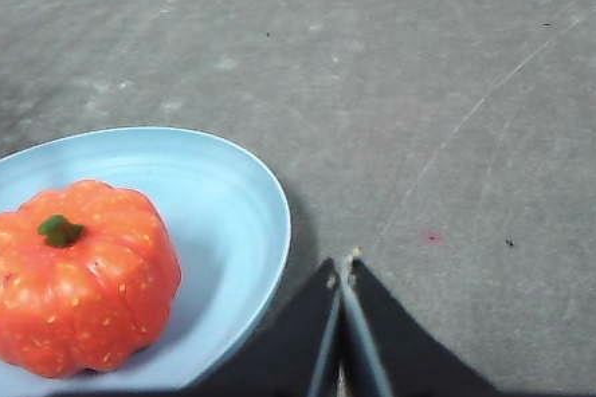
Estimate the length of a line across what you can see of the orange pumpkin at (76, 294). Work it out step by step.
Physical span: about 7.7 cm
Edge pixels: (35, 196), (107, 368)
Apparent span = sqrt((107 - 35)^2 + (368 - 196)^2) = 186 px
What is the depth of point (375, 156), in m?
0.354
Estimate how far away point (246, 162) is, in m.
0.323
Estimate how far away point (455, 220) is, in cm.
30.5
